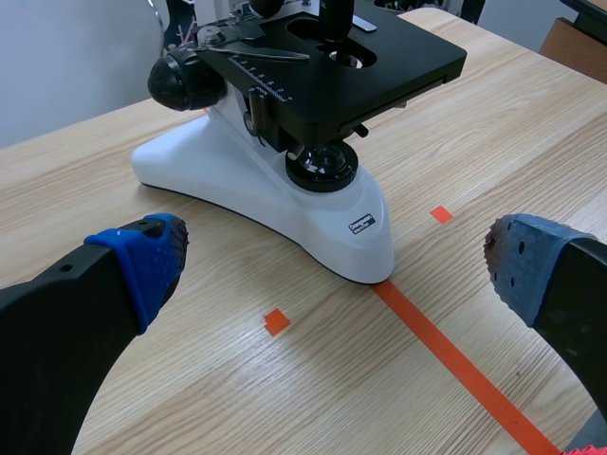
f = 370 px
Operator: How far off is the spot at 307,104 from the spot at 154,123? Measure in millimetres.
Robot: about 337 millimetres
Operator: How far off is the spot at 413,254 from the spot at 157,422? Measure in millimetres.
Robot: about 266 millimetres
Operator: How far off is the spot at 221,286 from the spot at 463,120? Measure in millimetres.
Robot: about 397 millimetres
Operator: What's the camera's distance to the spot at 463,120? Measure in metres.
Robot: about 0.512 metres
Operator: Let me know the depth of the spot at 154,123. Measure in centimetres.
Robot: about 49.0 centimetres
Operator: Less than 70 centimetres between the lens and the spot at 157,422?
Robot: yes
